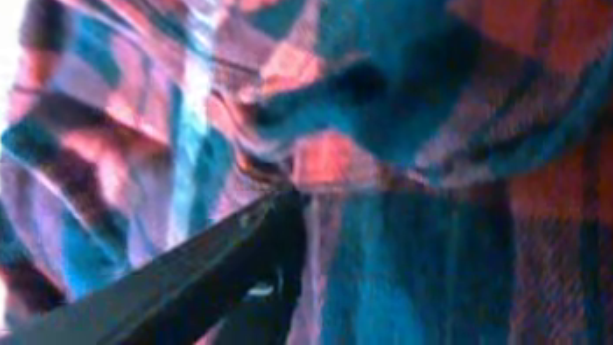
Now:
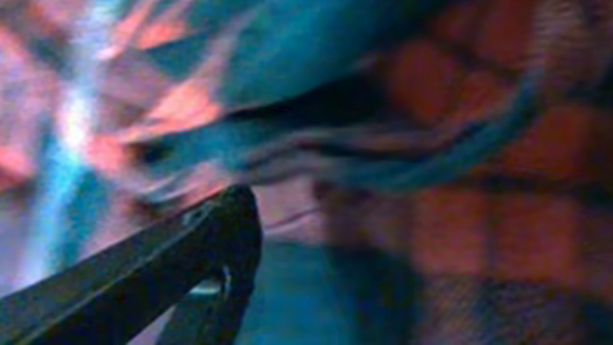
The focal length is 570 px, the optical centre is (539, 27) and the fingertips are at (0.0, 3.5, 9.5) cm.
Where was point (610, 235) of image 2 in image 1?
out of view
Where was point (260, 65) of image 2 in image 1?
[354, 13]
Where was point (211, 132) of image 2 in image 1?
[316, 88]
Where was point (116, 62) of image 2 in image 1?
[225, 27]
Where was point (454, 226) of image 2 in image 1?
[554, 171]
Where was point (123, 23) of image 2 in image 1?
out of view
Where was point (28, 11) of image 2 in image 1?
out of view
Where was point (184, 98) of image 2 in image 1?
[287, 56]
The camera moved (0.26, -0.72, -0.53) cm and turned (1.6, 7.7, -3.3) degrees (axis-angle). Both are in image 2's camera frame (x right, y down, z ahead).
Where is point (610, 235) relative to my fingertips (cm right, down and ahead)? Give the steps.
Match in image 1: out of view, so can't triangulate
Depth: about 8.0 cm
Right of the camera = (x - centre x) * depth / focal length = (610 - 539) * 8.0 / 570 = 1.0 cm
Down from the camera = (y - centre y) * depth / focal length = (235 - 27) * 8.0 / 570 = 2.9 cm
From the fingertips = (right, down, depth) - fingertips = (1.0, 2.9, 8.0) - (0.0, 3.5, 9.5) = (1.0, -0.6, -1.5) cm
Between the fingers? maybe
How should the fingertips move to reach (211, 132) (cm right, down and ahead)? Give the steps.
Match in image 1: (316, 88)
Lens distortion: small
Without the rotation = (316, 88) rotated by (-1.6, -7.7, 3.3) degrees = (217, 93)
Disparity in y = 93 - 132 = -39 px
Pixels from centre = 93 - 27 = 66 px
Depth = (focal length * move down - pixels from centre * move ahead) / disparity = (570 * (-0.72) - 66 * (-0.53)) / (-39) = (-410.4 - (-34.98)) / (-39) = -375.42 / (-39) = 9.6 cm
Right of the camera = (x - centre x) * depth / focal length = (211 - 539) * 9.6 / 570 = -5.5 cm
Down from the camera = (y - centre y) * depth / focal length = (132 - 27) * 9.6 / 570 = 1.8 cm
From the fingertips = (right, down, depth) - fingertips = (-5.5, 1.8, 9.6) - (0.0, 3.5, 9.5) = (-5.5, -1.7, 0.1) cm
Between the fingers? no
